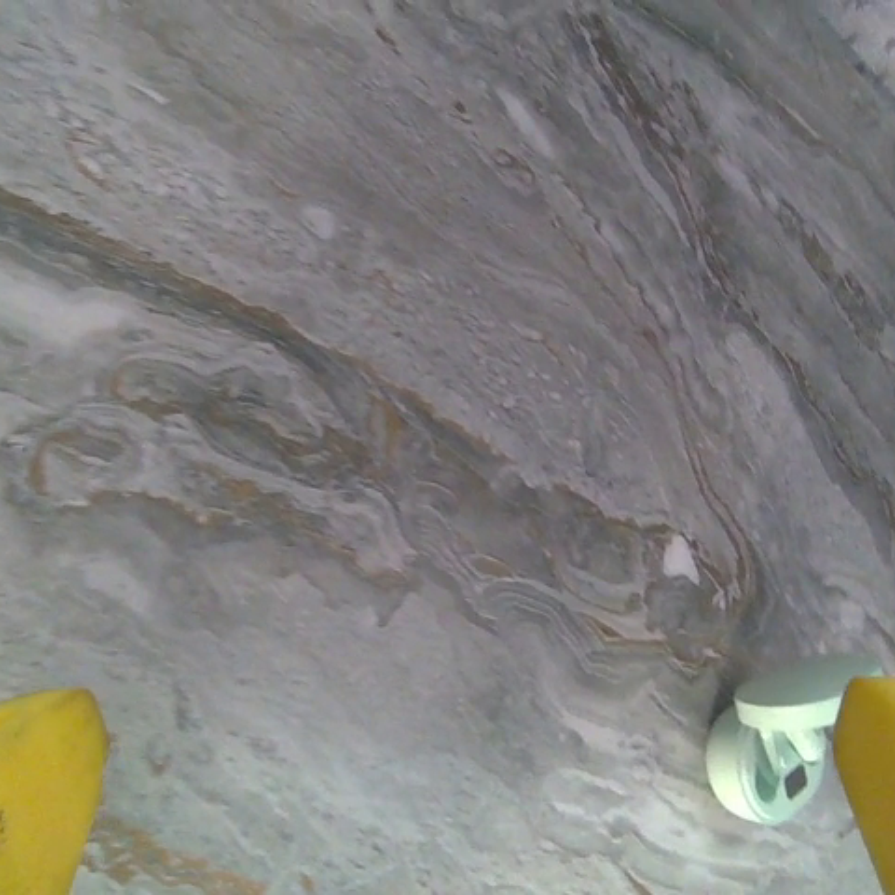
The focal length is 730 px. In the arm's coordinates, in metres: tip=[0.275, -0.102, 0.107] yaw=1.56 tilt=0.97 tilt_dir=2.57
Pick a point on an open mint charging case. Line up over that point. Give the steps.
Open mint charging case: at (769, 744)
Where the gripper would land: (205, 710)
Offset right in the image ≈ 0.198 m
Offset up in the image ≈ -0.013 m
Image right, in the arm's axes = (cos(yaw), sin(yaw)) = (cos(1.56), sin(1.56)) = (0.011, 1.000)
Image up, in the arm's axes = (-sin(yaw), cos(yaw)) = (-1.000, 0.011)
Move = offset right * image right + offset up * image up = 0.198 * (0.011, 1.000) + (-0.013) * (-1.000, 0.011) = (0.015, 0.198) m
New position = tip + move = (0.275, -0.102) + (0.015, 0.198) = (0.290, 0.096) m
Length of the move = sqrt(0.015^2 + 0.198^2) = 0.199 m
Lined up before moving (within 0.02 m)? 0.199 >= 0.02, so no
